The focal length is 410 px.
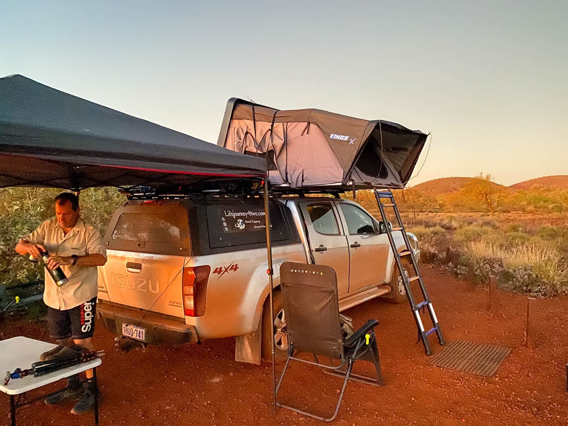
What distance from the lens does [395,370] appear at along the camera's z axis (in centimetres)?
455

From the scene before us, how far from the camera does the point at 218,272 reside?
3918 millimetres

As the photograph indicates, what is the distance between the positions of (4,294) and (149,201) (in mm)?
3171

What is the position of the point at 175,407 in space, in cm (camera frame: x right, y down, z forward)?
(-101, 180, 380)

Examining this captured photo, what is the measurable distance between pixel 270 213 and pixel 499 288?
582 centimetres

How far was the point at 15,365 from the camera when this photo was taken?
3105 mm

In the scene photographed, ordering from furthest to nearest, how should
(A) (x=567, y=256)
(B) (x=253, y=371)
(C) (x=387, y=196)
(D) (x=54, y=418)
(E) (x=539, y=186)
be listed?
1. (E) (x=539, y=186)
2. (A) (x=567, y=256)
3. (C) (x=387, y=196)
4. (B) (x=253, y=371)
5. (D) (x=54, y=418)

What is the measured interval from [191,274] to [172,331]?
0.54 metres

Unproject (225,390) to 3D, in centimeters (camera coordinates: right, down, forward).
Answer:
(-59, 179, 414)

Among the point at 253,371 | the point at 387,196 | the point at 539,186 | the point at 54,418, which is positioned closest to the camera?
the point at 54,418

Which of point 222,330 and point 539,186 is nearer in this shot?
point 222,330

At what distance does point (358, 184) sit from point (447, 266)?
635 cm

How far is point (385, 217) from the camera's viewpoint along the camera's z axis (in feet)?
18.1

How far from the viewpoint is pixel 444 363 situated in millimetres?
4719

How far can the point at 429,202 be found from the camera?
37.4 metres

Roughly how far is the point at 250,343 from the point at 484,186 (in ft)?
111

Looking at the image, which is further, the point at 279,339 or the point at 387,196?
the point at 387,196

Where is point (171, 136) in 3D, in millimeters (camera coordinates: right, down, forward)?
(-889, -607, 3260)

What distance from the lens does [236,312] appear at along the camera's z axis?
4.05 meters

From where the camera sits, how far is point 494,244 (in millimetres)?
12148

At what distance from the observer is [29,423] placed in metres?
3.51

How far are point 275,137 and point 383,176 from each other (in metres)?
1.58

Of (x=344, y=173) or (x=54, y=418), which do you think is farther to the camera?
(x=344, y=173)
